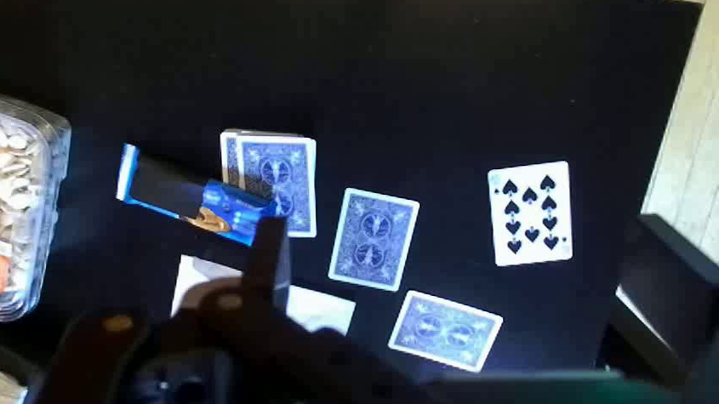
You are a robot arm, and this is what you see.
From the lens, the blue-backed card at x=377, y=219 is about 53.7 cm away.
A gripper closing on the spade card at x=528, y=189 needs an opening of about 6.5 cm.
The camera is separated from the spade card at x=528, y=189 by 51.6 cm.
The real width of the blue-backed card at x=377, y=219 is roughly 6.4 cm.
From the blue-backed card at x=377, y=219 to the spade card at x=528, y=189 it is 12.9 cm.
